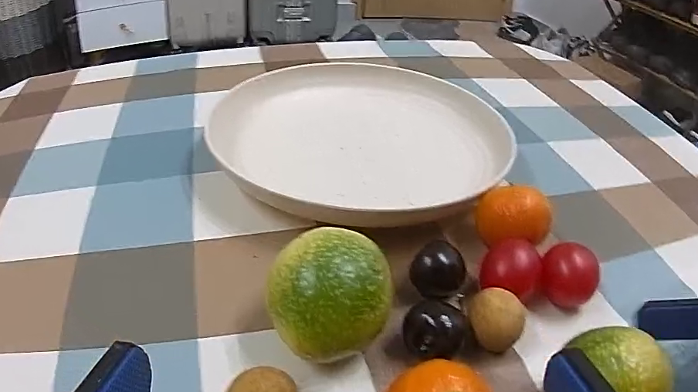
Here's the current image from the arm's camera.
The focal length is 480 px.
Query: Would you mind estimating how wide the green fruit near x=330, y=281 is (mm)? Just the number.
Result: 48
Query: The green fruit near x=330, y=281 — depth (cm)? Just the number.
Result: 16.9
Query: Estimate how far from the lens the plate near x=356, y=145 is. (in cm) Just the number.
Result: 33.0
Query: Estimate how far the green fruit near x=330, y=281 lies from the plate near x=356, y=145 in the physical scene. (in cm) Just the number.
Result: 17.6
